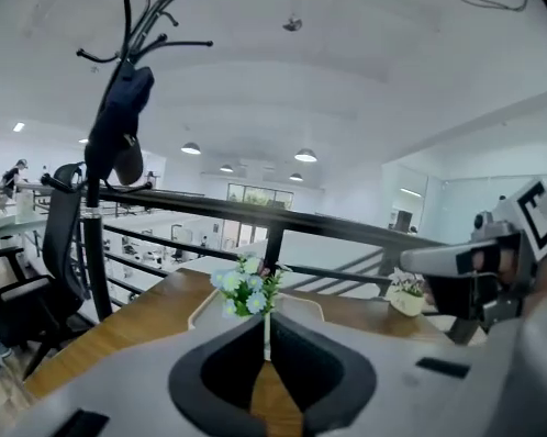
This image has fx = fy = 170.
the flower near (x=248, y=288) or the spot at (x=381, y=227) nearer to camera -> the flower near (x=248, y=288)
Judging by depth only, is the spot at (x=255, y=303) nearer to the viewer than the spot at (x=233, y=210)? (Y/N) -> Y
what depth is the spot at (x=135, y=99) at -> 0.239m
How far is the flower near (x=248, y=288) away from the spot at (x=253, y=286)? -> 0.009m
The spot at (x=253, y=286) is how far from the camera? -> 0.289m
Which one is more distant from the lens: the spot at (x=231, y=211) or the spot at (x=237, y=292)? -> the spot at (x=231, y=211)
